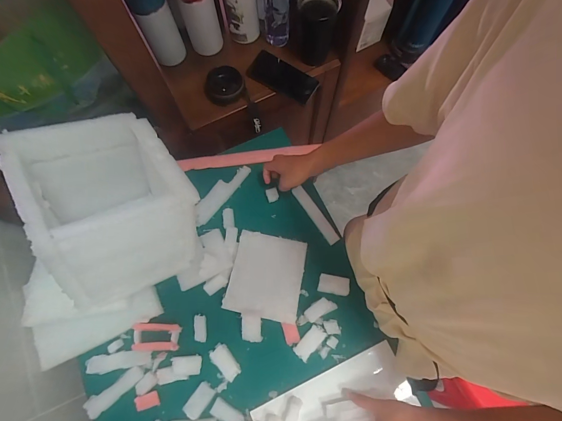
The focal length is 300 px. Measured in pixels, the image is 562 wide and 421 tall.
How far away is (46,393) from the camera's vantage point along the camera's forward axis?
0.57 m

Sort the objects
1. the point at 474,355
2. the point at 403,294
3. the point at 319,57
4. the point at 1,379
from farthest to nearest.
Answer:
1. the point at 319,57
2. the point at 1,379
3. the point at 403,294
4. the point at 474,355

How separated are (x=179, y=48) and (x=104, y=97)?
8.31 inches

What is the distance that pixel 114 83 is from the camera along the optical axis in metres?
0.58

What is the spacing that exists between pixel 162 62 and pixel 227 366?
704 millimetres

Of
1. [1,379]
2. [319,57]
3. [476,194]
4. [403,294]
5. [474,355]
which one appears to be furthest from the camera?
[319,57]

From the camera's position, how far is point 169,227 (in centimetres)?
46.8

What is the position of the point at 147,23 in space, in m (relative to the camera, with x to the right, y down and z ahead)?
(-0.274, -0.385, 0.614)

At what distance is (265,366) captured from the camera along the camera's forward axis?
1.918ft

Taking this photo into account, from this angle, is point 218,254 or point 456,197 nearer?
point 456,197

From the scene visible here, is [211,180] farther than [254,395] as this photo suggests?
Yes

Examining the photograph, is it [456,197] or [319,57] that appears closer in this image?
[456,197]

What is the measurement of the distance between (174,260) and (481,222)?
19.42 inches

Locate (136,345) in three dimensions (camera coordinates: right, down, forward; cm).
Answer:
(-28.2, 26.4, 57.6)

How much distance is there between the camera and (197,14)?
0.64 m

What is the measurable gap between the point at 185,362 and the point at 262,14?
2.712ft

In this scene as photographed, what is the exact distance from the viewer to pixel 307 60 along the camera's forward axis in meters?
0.71

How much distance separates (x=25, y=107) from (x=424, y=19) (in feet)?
3.26

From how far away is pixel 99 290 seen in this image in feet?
1.65

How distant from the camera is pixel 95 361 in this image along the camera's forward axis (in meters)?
0.56

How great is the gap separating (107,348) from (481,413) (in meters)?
0.65

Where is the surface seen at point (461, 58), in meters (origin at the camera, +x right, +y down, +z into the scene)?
(0.156, -0.131, 0.255)

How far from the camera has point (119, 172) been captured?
0.56 meters
